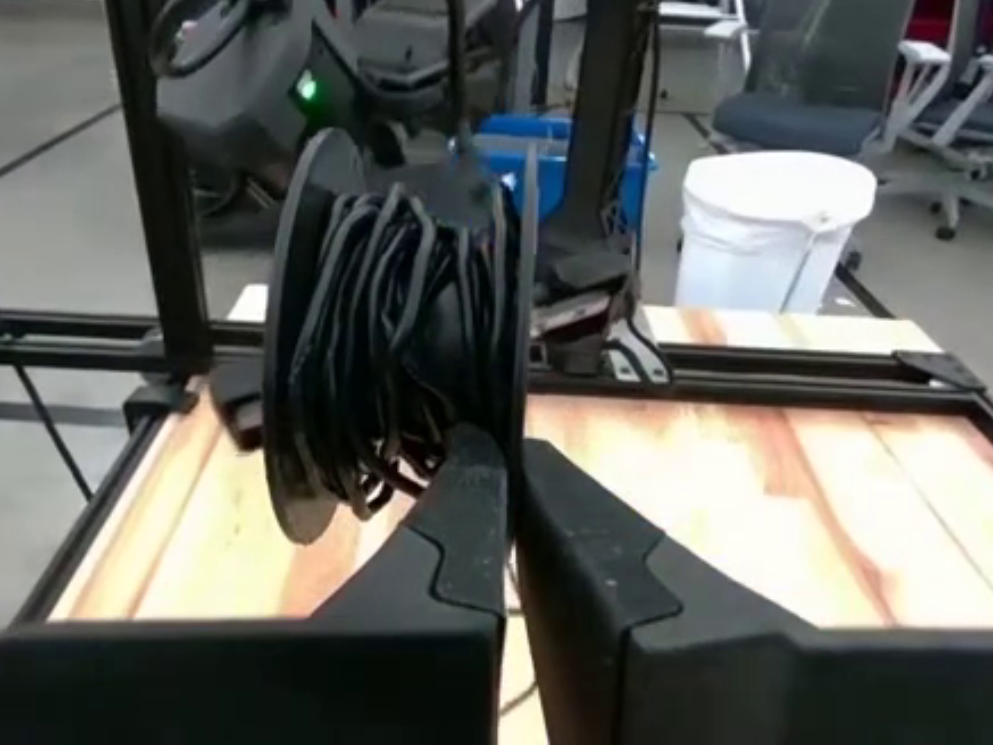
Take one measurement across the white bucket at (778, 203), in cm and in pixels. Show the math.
True size: about 37.5 cm
Edge pixels: (682, 225), (848, 236)
Apparent size = sqrt((848 - 682)^2 + (236 - 225)^2) = 166 px
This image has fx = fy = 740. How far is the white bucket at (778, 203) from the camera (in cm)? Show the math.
Depth = focal length * true size / apparent size = 740 * 37.5 / 166 = 167.2 cm
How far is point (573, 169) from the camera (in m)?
0.591
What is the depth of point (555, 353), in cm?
68.3
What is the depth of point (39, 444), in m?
1.763
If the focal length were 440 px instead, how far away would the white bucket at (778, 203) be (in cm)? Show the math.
Depth = focal length * true size / apparent size = 440 * 37.5 / 166 = 99.4 cm
